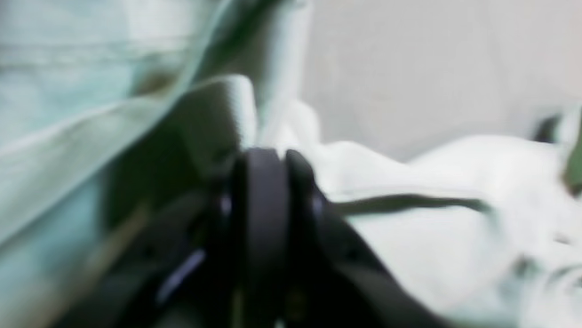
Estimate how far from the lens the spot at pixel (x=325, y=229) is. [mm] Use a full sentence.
The spot at pixel (x=325, y=229) is at a depth of 95 millimetres.
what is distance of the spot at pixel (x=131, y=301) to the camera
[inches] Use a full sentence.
The spot at pixel (x=131, y=301) appears at a camera distance of 2.8 inches.
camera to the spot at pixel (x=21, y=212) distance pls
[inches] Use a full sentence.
The estimated depth of the spot at pixel (x=21, y=212) from the camera is 4.4 inches.
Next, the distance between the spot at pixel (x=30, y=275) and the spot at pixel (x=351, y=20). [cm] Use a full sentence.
The straight-line distance between the spot at pixel (x=30, y=275) and the spot at pixel (x=351, y=20) is 17.0 centimetres.
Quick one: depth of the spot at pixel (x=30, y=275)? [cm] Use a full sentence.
In camera coordinates, the spot at pixel (x=30, y=275) has a depth of 11.6 centimetres.
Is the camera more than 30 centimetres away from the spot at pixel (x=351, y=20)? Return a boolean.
false
